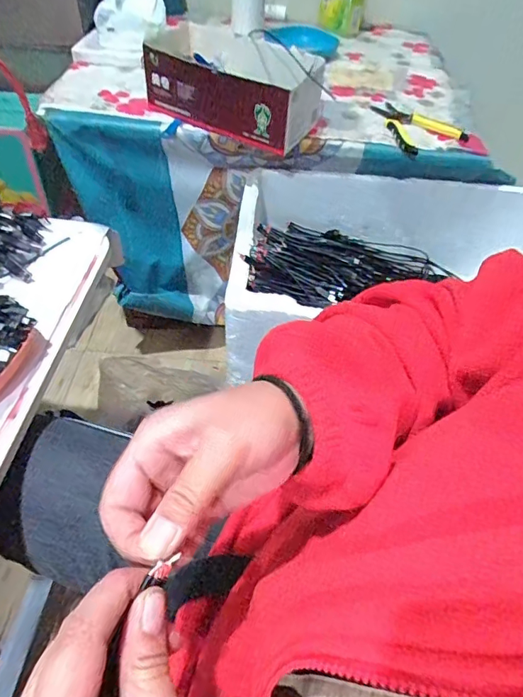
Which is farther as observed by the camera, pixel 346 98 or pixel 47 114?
pixel 346 98

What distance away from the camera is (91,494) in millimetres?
418

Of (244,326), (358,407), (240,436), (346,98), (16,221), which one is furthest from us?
(346,98)

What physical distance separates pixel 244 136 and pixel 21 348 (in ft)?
1.510

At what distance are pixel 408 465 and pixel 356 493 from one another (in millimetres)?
34

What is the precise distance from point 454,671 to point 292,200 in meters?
0.764

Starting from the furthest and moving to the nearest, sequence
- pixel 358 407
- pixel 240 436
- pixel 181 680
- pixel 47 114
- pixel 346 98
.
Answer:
pixel 346 98 > pixel 47 114 > pixel 181 680 > pixel 358 407 > pixel 240 436

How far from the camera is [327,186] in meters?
0.805

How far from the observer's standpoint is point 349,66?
35.96 inches

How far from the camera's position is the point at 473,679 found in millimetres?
154

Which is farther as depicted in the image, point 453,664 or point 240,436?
point 240,436

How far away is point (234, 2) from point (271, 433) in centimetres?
102.6

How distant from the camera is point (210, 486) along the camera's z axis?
221mm

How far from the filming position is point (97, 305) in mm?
1173

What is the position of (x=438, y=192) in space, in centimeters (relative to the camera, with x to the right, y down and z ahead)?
(29.8, -26.4, 79.9)

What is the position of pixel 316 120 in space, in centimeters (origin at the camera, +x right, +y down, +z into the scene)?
(8.8, -36.4, 75.8)

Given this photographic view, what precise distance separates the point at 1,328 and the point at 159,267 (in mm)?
580

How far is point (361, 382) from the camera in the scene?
26.3 centimetres

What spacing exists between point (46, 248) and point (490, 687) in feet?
1.850

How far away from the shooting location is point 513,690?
0.146 meters

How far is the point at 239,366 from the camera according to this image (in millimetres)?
707

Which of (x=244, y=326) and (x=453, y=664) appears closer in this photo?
(x=453, y=664)

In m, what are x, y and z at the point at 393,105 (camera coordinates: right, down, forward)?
(0.228, -0.420, 0.817)
